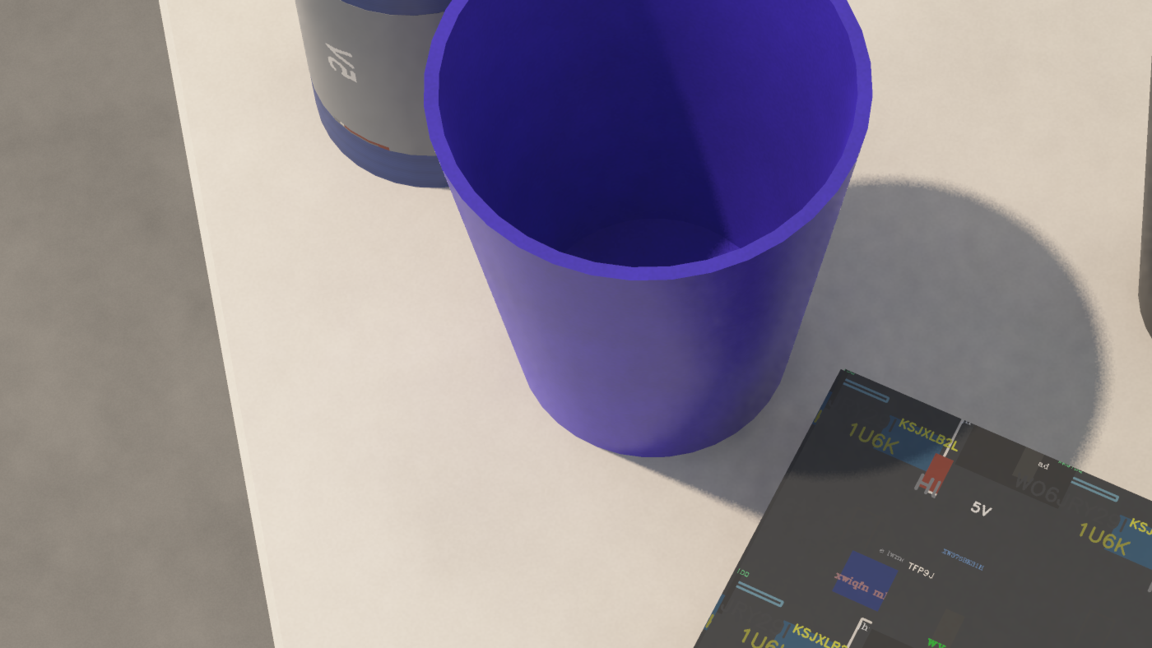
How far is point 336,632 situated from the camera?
699 millimetres

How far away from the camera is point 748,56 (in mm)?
683

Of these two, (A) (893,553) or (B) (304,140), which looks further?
(B) (304,140)

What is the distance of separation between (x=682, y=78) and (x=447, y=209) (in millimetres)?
79

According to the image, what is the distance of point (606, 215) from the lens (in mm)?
737

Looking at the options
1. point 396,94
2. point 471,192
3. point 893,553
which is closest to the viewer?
point 471,192

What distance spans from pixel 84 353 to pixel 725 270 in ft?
2.762

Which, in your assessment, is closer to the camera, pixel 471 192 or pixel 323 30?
pixel 471 192

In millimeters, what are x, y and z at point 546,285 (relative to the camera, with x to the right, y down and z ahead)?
(-6, -8, 632)

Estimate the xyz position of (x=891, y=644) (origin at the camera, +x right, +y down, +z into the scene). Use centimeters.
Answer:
(6.6, 6.7, 65.7)

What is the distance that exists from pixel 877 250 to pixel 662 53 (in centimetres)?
8.2

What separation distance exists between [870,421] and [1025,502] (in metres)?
0.038

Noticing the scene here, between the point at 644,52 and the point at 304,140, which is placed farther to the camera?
the point at 304,140

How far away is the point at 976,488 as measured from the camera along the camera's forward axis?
0.673 meters

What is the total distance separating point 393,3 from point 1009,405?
168mm

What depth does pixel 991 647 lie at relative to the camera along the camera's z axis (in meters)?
0.656

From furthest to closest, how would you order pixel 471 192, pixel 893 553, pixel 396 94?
pixel 396 94 > pixel 893 553 > pixel 471 192

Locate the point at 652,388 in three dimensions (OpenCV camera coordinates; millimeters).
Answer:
(16, 14, 674)

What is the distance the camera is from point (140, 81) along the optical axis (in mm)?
1488

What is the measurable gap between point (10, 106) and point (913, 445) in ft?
2.898

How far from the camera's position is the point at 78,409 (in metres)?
1.407

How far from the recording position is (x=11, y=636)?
135.6 cm

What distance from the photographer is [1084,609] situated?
0.659 m
